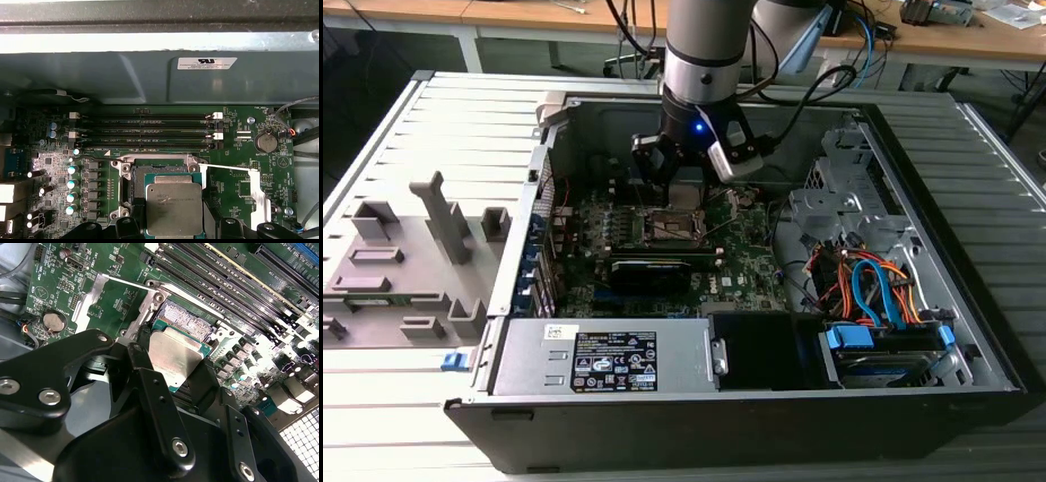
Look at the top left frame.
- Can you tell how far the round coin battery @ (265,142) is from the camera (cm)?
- 20.4 cm.
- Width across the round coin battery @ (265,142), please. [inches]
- 0.9 in.
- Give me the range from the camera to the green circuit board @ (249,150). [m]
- 0.209 m.
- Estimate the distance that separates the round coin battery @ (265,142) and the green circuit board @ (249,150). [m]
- 0.017 m.
